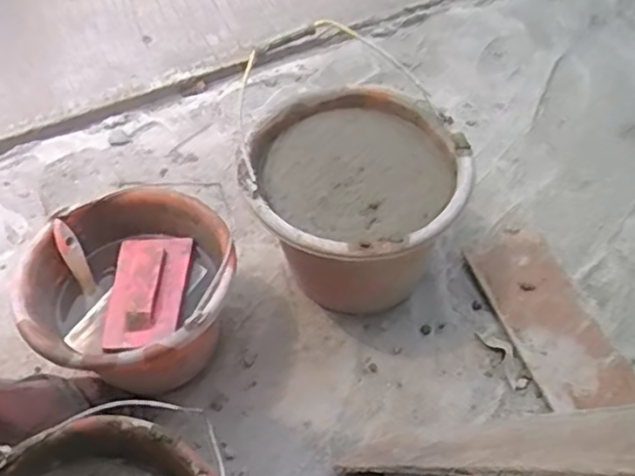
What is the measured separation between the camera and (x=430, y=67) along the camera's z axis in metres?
1.186

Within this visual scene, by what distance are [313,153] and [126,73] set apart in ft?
1.679

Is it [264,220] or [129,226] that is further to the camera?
[129,226]

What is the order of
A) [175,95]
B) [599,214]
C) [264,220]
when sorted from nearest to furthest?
[264,220] < [599,214] < [175,95]

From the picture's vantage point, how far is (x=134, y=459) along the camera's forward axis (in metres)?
0.603

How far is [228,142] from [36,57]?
44.4 cm

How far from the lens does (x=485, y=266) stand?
0.861 metres

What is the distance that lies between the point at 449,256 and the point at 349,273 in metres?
0.200

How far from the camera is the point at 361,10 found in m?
1.256

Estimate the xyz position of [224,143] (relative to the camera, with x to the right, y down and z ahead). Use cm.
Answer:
(-15.3, -15.6, 104.7)

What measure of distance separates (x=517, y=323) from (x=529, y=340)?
44mm

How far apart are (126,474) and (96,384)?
0.590 feet

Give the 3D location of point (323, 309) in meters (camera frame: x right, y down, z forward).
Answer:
(0.007, 0.095, 0.840)

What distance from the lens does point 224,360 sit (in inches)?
31.32

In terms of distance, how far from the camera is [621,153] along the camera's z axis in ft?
3.366

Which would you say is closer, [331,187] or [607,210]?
[331,187]

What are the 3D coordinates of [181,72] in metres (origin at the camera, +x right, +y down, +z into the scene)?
(-0.244, -0.298, 1.146)

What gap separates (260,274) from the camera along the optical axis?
0.870 metres

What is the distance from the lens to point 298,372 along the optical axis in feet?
2.577

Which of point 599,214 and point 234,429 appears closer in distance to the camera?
point 234,429

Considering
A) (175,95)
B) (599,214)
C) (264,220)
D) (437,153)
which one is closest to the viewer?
(264,220)

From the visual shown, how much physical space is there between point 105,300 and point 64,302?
0.150ft

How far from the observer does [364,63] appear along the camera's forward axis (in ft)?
3.717
